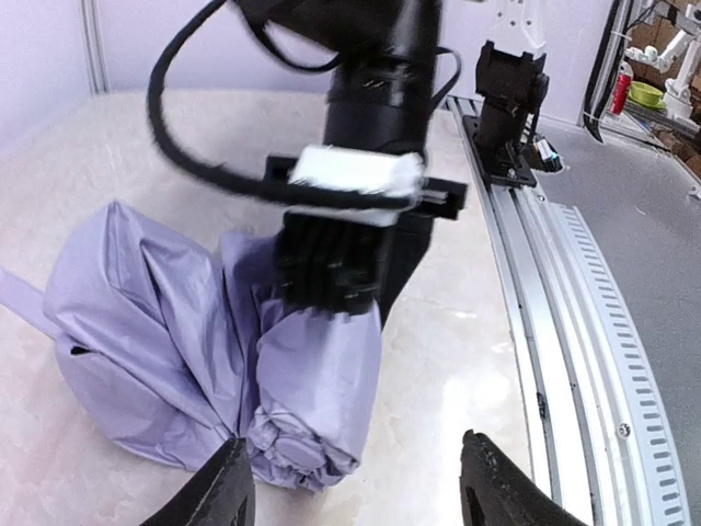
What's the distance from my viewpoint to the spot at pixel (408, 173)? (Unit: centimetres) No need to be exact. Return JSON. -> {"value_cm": 13}
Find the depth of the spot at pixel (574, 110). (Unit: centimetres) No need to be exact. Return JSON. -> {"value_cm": 62}
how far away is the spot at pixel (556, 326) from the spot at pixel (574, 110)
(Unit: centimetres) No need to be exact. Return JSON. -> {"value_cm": 56}
